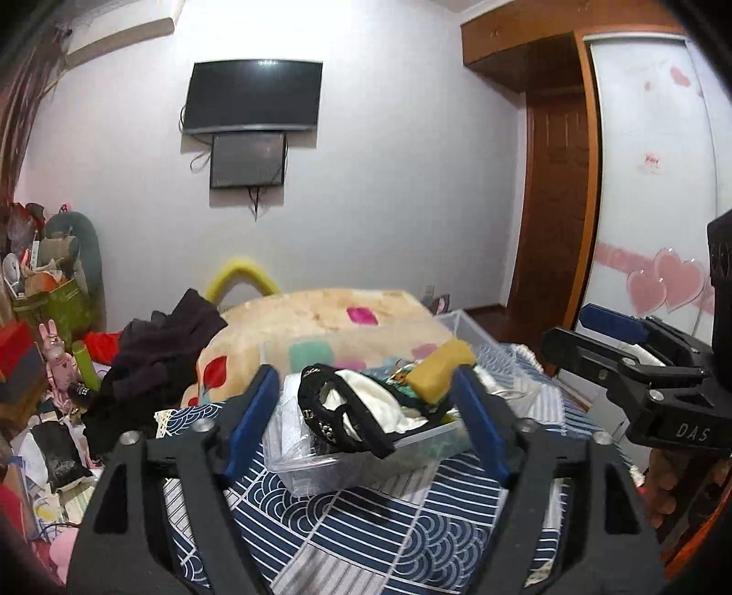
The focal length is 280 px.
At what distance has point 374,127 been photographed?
1450mm

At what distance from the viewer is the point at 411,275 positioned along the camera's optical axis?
1.910 meters

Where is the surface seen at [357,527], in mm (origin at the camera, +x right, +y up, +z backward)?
(-8, -196, -178)

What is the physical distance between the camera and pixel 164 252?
123.5cm

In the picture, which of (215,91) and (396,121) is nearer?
(215,91)

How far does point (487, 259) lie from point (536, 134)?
1.180 metres

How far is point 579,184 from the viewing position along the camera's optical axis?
1464mm

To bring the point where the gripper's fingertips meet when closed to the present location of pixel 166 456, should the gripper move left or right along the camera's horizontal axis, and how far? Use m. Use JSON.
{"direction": "left", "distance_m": 0.059}

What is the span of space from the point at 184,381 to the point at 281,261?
103.8 cm

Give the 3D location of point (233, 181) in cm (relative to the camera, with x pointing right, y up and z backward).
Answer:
(-66.6, 57.4, -121.6)

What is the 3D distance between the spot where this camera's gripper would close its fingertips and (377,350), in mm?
214

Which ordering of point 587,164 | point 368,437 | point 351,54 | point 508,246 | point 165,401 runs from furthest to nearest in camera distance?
point 508,246 > point 587,164 > point 351,54 > point 165,401 > point 368,437

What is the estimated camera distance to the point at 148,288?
1.248 m

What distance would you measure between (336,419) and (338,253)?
152.3 centimetres

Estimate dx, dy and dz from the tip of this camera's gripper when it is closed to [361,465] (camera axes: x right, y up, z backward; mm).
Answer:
(-4, -97, -61)

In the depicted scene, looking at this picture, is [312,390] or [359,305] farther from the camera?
[359,305]

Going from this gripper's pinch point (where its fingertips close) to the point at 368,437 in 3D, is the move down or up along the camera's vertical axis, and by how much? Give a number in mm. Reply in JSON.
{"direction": "down", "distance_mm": 57}

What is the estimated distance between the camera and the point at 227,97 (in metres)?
1.032

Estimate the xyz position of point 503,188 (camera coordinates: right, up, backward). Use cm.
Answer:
(110.5, 86.8, -197.1)

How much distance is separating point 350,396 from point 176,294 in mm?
1562

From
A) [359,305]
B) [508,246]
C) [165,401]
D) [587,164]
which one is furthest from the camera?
[508,246]

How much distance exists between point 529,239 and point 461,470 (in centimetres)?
226.7

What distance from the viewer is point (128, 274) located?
1.165m

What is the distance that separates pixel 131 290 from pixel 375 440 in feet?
5.622

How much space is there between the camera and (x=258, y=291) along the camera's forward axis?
5.010 feet

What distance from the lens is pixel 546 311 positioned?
74.98 inches

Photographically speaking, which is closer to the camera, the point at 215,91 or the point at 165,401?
the point at 165,401
